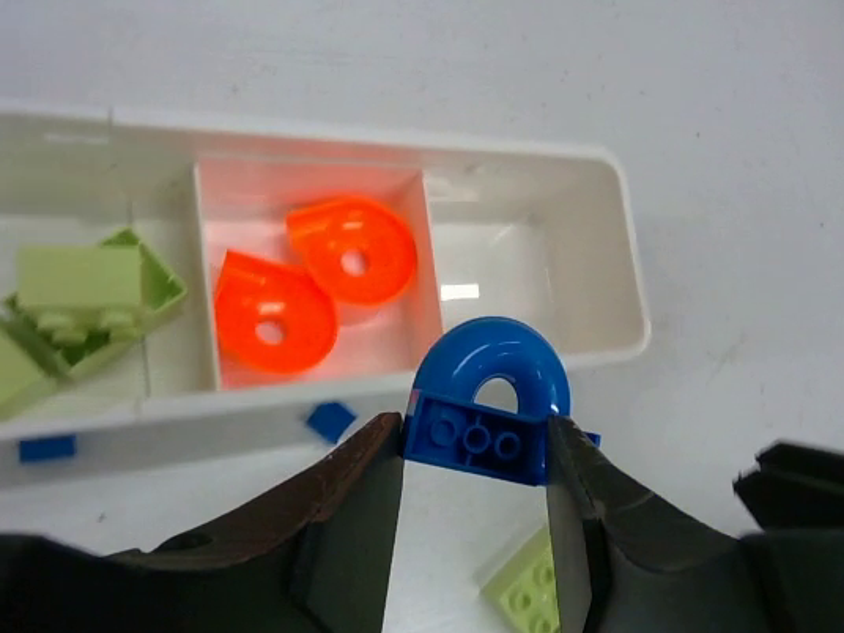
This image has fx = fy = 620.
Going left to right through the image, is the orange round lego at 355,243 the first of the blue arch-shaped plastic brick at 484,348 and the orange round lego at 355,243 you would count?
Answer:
yes
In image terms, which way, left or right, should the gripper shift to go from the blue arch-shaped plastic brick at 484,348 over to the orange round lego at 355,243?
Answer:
left
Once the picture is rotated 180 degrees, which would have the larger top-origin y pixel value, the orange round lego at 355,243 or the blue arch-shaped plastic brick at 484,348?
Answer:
the orange round lego
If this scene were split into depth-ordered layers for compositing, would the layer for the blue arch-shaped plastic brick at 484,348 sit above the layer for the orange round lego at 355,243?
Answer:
yes
